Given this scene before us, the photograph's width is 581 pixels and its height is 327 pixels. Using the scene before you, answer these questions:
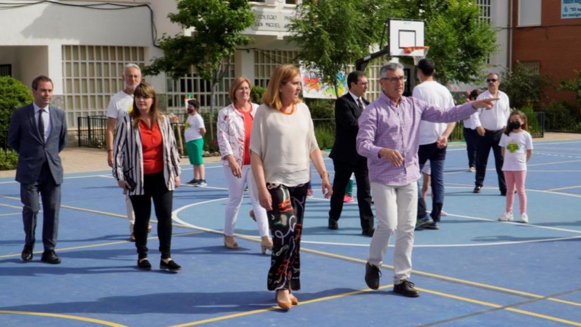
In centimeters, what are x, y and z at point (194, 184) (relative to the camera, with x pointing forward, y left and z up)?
(1540, 178, -40)

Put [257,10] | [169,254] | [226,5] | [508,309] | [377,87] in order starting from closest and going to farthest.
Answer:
[508,309] → [169,254] → [226,5] → [257,10] → [377,87]

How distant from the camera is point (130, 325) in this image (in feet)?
19.6

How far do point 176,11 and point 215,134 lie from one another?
4758 millimetres

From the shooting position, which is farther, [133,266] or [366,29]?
[366,29]

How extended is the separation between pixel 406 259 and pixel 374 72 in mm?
27393

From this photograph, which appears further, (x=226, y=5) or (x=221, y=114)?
(x=226, y=5)

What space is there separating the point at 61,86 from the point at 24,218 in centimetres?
1752

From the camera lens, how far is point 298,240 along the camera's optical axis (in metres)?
6.55

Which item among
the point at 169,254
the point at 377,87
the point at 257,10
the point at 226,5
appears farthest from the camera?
the point at 377,87

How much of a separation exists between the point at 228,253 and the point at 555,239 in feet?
12.1

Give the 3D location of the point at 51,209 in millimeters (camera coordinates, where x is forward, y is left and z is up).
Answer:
(8383, 2412, -462)

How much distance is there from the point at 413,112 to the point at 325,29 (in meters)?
18.3

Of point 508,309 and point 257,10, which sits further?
point 257,10

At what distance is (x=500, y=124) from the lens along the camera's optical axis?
44.9 ft

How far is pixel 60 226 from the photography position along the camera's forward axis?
10.6 metres

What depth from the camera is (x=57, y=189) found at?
8414mm

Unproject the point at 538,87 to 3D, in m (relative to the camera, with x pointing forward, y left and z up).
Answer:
(37.81, -11.29, 3.48)

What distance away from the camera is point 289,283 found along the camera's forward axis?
648 centimetres

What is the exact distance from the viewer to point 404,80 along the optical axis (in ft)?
23.3

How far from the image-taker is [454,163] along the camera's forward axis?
65.2ft

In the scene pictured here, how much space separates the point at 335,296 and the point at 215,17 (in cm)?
1718

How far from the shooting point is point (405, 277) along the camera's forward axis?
6.82m
